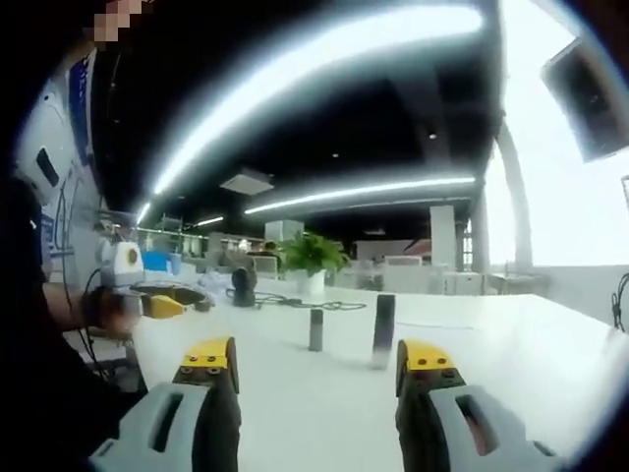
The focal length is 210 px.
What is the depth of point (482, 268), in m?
3.175
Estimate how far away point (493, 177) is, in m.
2.484
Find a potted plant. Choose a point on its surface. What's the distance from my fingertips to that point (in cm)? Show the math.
Where the fingertips would meet: at (341, 328), depth: about 12.8 cm
Potted plant: at (309, 255), depth: about 100.2 cm
Forward = object depth - fingertip depth = 100.2 - 12.8 = 87.4 cm
Right of the fingertips: about -8.2 cm
Down from the fingertips: about 0.2 cm
Total distance = sqrt(forward^2 + right^2 + down^2) = sqrt(87.4^2 + (-8.2)^2 + 0.2^2) = 87.8 cm
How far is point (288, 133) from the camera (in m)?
2.628
